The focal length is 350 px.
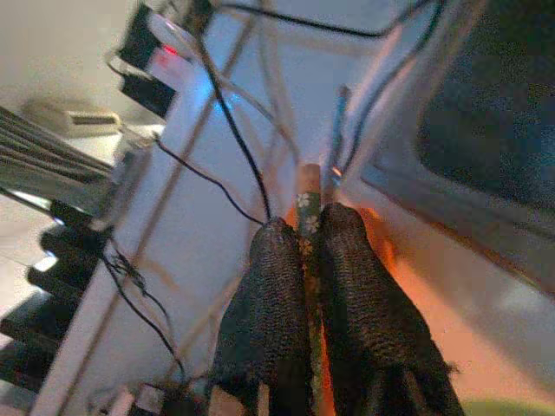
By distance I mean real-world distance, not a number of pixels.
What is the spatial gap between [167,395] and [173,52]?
46.2 centimetres

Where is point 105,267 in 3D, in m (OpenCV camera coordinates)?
(-0.224, 0.073, 0.454)

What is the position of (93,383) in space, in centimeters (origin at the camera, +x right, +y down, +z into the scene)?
(-28.1, 26.4, 53.2)

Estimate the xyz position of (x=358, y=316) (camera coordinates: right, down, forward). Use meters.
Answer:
(0.015, 0.019, 0.062)

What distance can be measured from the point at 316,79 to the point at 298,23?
88mm

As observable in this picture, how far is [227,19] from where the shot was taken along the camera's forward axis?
1.219 ft

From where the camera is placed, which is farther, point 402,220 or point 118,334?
point 118,334

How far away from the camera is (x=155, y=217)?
0.452m

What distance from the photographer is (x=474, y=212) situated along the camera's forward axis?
0.199 metres

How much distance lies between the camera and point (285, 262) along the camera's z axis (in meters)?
0.075

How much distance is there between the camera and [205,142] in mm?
424

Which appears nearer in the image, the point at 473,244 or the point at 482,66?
the point at 473,244

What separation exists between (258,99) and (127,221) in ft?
0.740

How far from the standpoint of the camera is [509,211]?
0.178 meters

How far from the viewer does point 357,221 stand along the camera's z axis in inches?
3.45

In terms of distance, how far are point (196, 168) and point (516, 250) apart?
13.90 inches

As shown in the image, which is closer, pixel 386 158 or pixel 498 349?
pixel 498 349

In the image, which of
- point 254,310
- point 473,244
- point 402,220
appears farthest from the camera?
point 402,220

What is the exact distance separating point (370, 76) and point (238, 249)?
0.273 m

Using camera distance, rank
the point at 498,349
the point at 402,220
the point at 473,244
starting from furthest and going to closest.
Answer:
the point at 402,220 → the point at 473,244 → the point at 498,349

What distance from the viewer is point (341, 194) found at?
0.410 metres

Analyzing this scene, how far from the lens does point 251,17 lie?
0.378 metres

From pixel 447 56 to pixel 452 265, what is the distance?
23.4 centimetres
